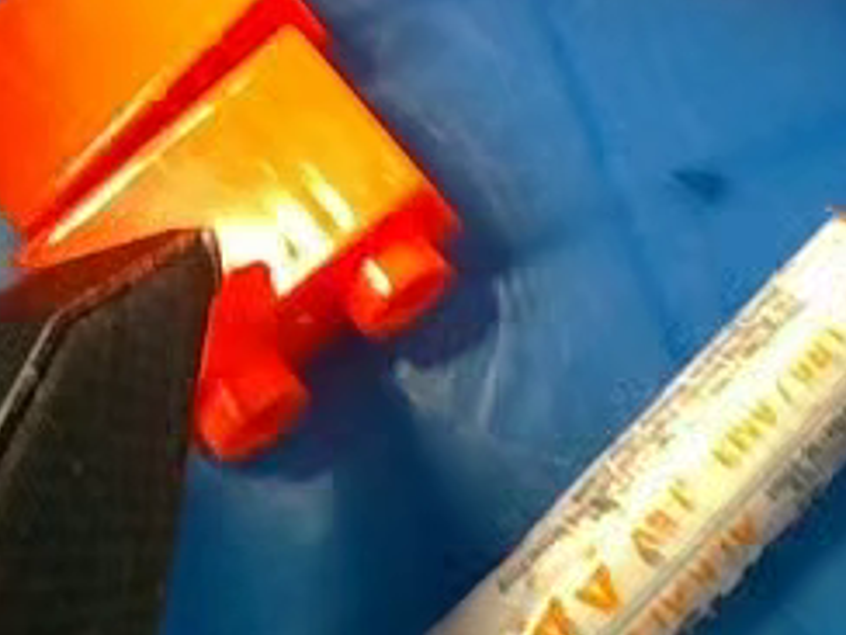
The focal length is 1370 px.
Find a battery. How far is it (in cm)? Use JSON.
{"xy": [698, 494], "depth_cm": 10.5}
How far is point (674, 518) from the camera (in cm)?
10.5
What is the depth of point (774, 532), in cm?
10.7
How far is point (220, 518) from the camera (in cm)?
12.1
